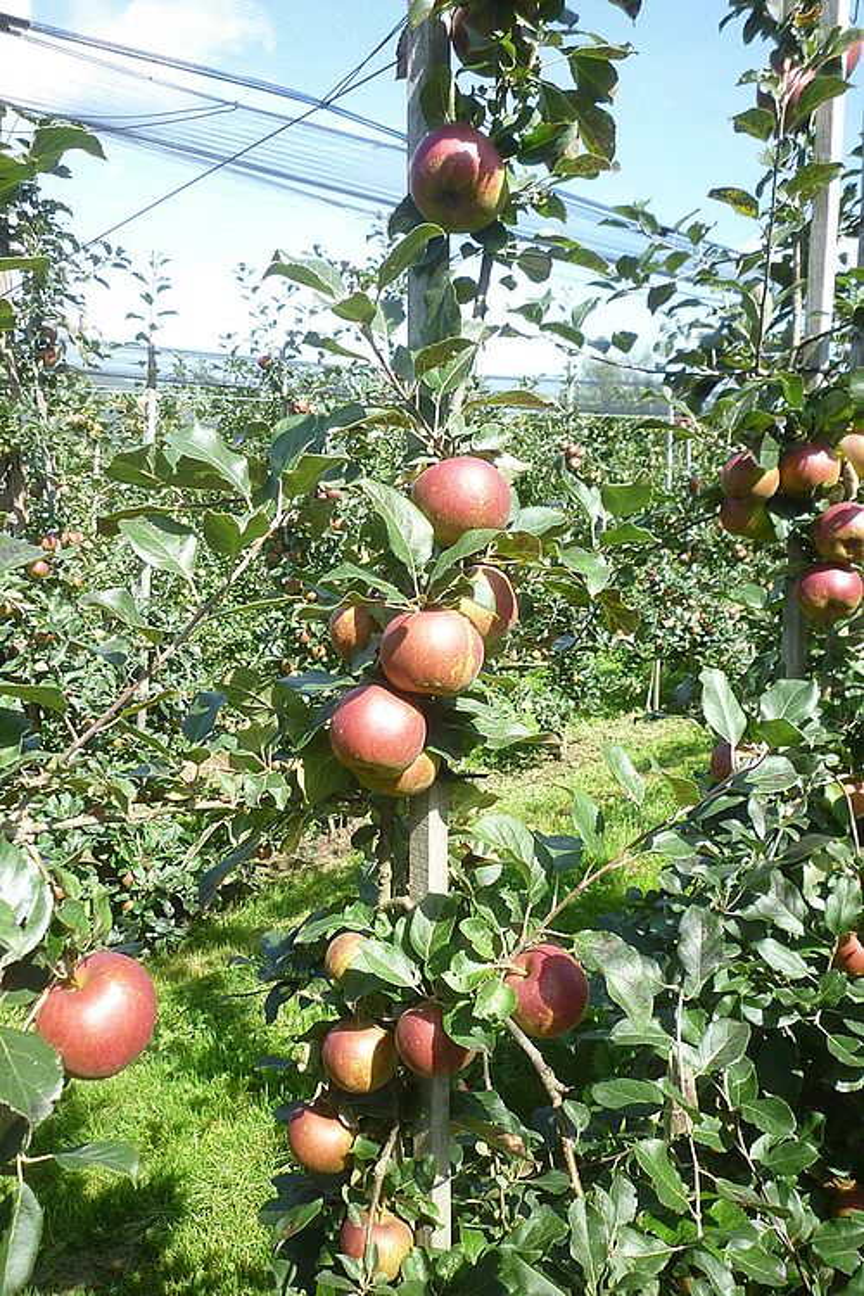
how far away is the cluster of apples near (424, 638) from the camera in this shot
The distance from the camera to the cluster of apples near (424, 638) comes out to 0.998 metres.

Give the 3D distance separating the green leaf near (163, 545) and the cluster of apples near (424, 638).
A string stretched from the green leaf near (163, 545) to the cluster of apples near (424, 638) would measure 0.208 metres.

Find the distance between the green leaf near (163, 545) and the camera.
The estimated depth of the green leaf near (163, 545) from the camera is 1.037 metres.

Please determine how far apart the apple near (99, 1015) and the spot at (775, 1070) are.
The Euclidean distance from the apple near (99, 1015) to the spot at (775, 1070) measures 0.761 metres.

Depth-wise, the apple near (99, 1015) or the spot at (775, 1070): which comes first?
Of the apple near (99, 1015) and the spot at (775, 1070), the one in front from the camera's view is the apple near (99, 1015).

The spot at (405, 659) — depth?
Relative to the camera, the spot at (405, 659) sits at a depth of 1.003 metres.

